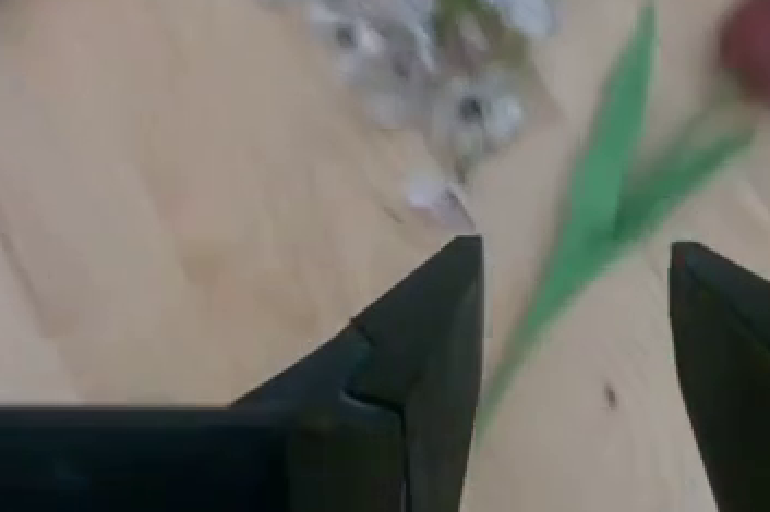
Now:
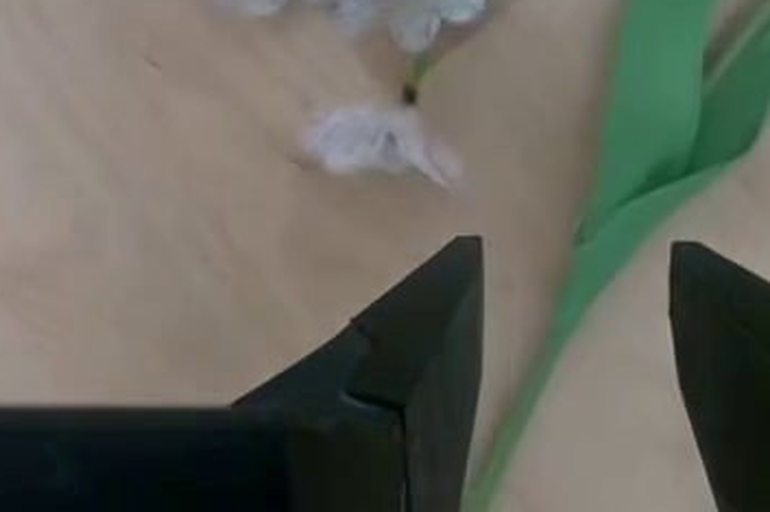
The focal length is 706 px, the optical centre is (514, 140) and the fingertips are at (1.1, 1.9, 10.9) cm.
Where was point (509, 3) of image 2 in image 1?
[522, 139]
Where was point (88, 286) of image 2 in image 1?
[246, 274]
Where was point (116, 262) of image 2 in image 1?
[266, 260]
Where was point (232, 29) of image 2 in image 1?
[368, 133]
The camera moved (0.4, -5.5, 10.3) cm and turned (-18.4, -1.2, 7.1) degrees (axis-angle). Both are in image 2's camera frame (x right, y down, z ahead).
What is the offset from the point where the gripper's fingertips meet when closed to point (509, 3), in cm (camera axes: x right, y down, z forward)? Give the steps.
Same point in image 1: (522, 139)
Lens distortion: small
Corrected for the turn = (522, 139) rotated by (18.4, 1.2, -7.1) degrees = (523, -97)
Shift in y = -97 − 3 = -100 px
Pixels from centre = -97 − 140 = -237 px
Depth = (focal length × move down − pixels from centre × move ahead) ÷ shift = (706 × (-5.5) − (-237) × 10.3) ÷ (-100) = (-3883 − (-2441.1)) ÷ (-100) = -1441.9 ÷ (-100) = 14.4 cm
Right of the camera = (x − centre x) × depth ÷ focal length = (509 − 514) × 14.4 ÷ 706 = -0.1 cm
Down from the camera = (y − centre y) × depth ÷ focal length = (3 − 140) × 14.4 ÷ 706 = -2.8 cm
Offset = (right, down, depth) − fingertips = (-0.1, -2.8, 14.4) − (1.1, 1.9, 10.9) = (-1.2, -4.7, 3.5) cm
Between the fingers? no
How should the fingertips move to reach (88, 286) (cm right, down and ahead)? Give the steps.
Same point in image 1: (246, 274)
Lens distortion: small
Corrected for the turn = (246, 274) rotated by (18.4, 1.2, -7.1) degrees = (271, 76)
Shift in y = 76 − 286 = -210 px
Pixels from centre = 76 − 140 = -64 px
Depth = (focal length × move down − pixels from centre × move ahead) ÷ shift = (706 × (-5.5) − (-64) × 10.3) ÷ (-210) = (-3883 − (-659.2)) ÷ (-210) = -3223.8 ÷ (-210) = 15.4 cm
Right of the camera = (x − centre x) × depth ÷ focal length = (88 − 514) × 15.4 ÷ 706 = -9.3 cm
Down from the camera = (y − centre y) × depth ÷ focal length = (286 − 140) × 15.4 ÷ 706 = 3.2 cm
Offset = (right, down, depth) − fingertips = (-9.3, 3.2, 15.4) − (1.1, 1.9, 10.9) = (-10.4, 1.3, 4.5) cm
Between the fingers? no
